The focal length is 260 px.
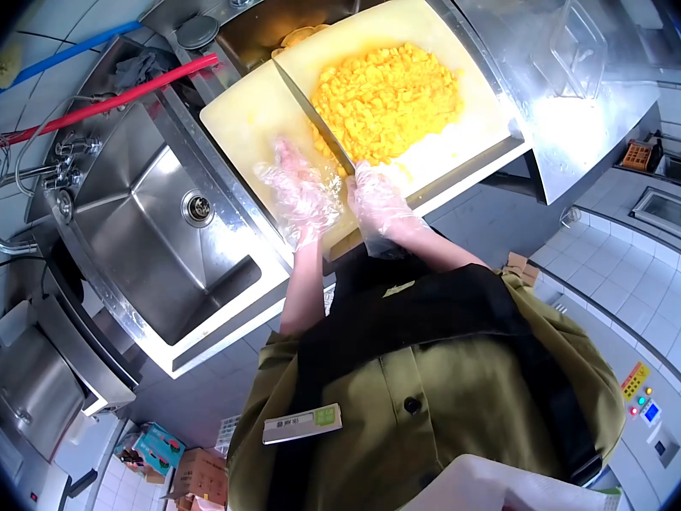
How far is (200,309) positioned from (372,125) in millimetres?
678

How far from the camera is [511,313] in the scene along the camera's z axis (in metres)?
0.204

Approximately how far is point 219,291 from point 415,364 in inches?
28.42

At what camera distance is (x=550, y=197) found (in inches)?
17.34

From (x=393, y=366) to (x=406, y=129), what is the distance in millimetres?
346

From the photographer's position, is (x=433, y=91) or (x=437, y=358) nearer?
(x=437, y=358)

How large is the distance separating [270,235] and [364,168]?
0.190m

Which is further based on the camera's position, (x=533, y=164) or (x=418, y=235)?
(x=533, y=164)

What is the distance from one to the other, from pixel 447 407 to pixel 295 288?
0.836ft

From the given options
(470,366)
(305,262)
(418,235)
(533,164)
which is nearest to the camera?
(470,366)

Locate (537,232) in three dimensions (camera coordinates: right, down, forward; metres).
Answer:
(1.314, -0.156, 1.393)

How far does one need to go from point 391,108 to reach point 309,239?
24.2cm

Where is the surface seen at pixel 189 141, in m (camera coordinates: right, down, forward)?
(-0.258, -0.193, 0.364)

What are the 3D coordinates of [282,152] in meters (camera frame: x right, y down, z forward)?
(-0.080, -0.142, 0.336)

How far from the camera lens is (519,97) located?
1.174 feet

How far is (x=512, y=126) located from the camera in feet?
1.274

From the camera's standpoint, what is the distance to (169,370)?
0.515m

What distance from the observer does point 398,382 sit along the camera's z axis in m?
0.193

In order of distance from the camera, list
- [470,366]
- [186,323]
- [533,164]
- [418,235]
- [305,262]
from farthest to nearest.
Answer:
[186,323]
[533,164]
[305,262]
[418,235]
[470,366]

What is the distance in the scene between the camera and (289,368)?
0.250 metres

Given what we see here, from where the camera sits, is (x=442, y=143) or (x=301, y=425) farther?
(x=442, y=143)

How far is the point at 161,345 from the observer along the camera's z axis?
0.505 metres

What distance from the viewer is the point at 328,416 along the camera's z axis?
0.182m
